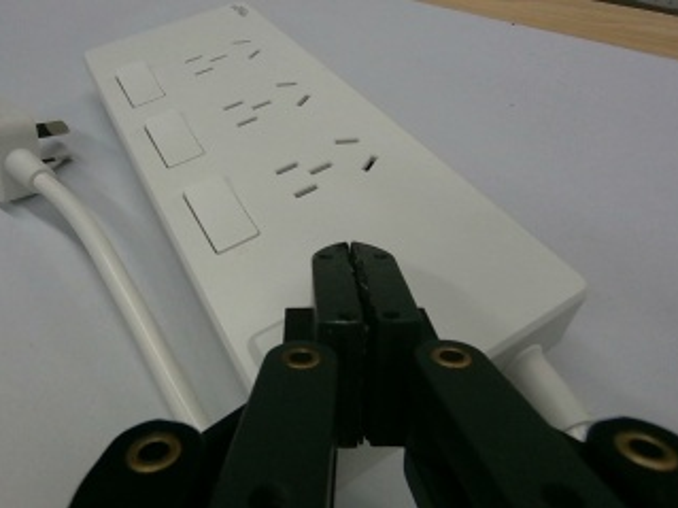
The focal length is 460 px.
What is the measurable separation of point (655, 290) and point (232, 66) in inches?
6.78

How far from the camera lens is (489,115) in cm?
20.3

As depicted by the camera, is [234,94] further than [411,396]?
Yes

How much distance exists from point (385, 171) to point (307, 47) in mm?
139

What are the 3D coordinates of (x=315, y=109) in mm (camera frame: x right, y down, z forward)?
(-9, -53, 168)

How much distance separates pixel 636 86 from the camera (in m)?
0.211

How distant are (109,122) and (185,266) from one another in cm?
12.9

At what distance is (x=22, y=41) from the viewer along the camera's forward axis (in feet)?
0.902

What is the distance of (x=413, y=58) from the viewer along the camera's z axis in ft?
0.773

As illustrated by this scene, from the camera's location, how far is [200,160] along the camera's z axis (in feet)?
0.502

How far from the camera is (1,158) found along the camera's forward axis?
16.1 cm

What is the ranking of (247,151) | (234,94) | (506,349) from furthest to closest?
1. (234,94)
2. (247,151)
3. (506,349)

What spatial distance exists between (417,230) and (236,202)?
2.11 inches

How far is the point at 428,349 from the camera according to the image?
0.072 metres

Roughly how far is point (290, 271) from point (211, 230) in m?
0.028

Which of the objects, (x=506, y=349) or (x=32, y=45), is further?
(x=32, y=45)

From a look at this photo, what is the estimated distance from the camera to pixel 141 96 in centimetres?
17.9

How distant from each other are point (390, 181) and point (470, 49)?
0.136m

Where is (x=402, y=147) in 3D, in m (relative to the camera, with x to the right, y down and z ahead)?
(0.020, -0.035, 0.152)

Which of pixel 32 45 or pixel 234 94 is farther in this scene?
pixel 32 45

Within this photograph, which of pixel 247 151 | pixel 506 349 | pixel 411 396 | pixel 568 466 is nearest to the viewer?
pixel 568 466

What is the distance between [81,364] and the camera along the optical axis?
0.134 metres

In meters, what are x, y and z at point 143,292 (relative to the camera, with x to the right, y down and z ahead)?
(-0.065, 0.013, 0.150)
